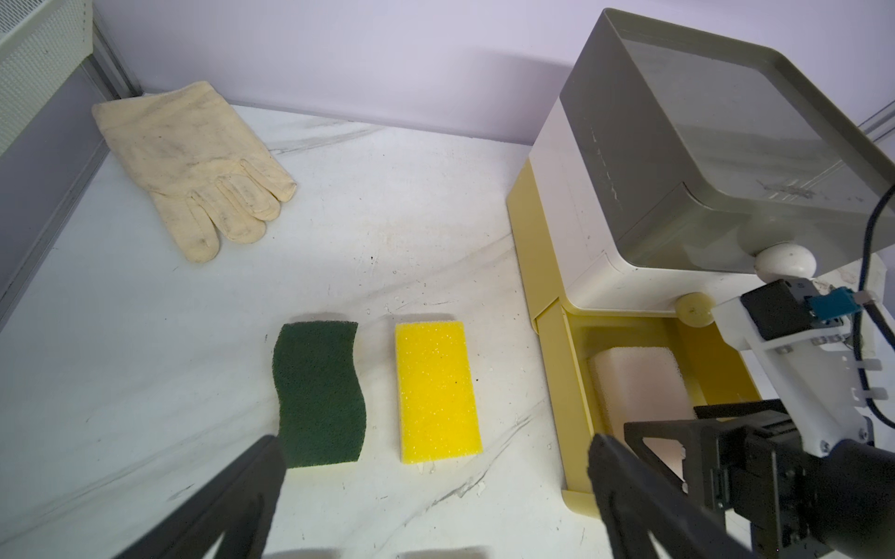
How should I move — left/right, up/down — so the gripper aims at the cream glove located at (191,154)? 0.289 m to the left and 0.039 m up in the gripper frame.
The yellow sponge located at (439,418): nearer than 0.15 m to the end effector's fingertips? no
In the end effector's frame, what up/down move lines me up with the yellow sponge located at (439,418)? The TCP, moving up or down in gripper coordinates to center on the yellow sponge located at (439,418), needs to go 0.142 m down.
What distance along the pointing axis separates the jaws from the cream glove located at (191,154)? About 0.323 m along the axis.
